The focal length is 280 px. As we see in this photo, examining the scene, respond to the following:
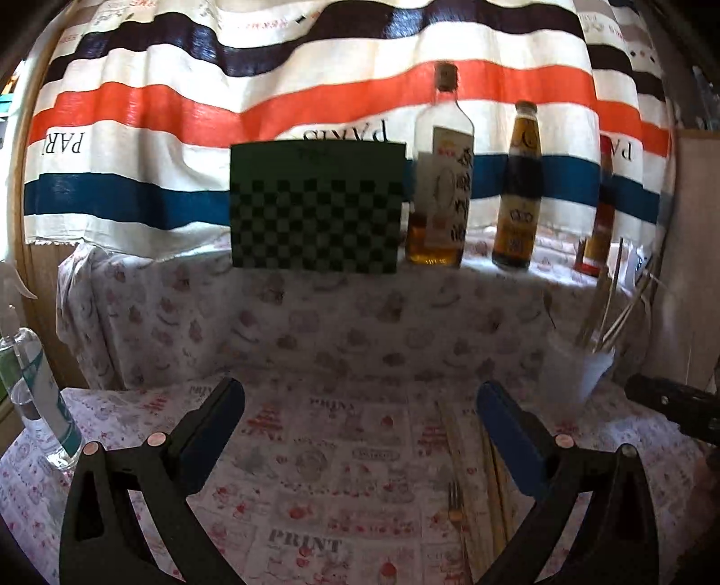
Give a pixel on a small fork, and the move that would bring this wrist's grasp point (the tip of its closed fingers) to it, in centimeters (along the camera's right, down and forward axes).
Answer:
(455, 500), offset (8.2, 13.4, 4.8)

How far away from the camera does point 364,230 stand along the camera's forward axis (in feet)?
0.85

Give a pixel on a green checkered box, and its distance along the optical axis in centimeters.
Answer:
(314, 207), 25.1 centimeters

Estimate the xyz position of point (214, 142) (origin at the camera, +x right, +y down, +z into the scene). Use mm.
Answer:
(-189, -208, 285)

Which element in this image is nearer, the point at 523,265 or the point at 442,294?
the point at 442,294

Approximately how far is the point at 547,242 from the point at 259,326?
49.4 cm

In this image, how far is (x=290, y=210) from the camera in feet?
0.82

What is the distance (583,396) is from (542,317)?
12.7 centimetres

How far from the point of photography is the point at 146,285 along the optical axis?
0.30m

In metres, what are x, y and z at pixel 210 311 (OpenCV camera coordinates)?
(-0.185, 0.014, 0.311)

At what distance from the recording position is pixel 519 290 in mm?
306

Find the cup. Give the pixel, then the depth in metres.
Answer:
(578,368), 0.226 metres

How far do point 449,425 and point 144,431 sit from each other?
0.34 metres

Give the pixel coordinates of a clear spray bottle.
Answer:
[35, 391]

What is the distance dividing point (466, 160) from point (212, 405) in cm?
32.3

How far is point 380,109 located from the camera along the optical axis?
1.002ft

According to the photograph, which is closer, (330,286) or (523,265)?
(330,286)

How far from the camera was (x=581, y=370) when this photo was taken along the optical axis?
0.732ft

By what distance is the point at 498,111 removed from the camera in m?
0.28

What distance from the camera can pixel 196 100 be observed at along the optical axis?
0.25m

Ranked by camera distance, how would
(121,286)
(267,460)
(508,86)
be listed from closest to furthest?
(267,460)
(508,86)
(121,286)
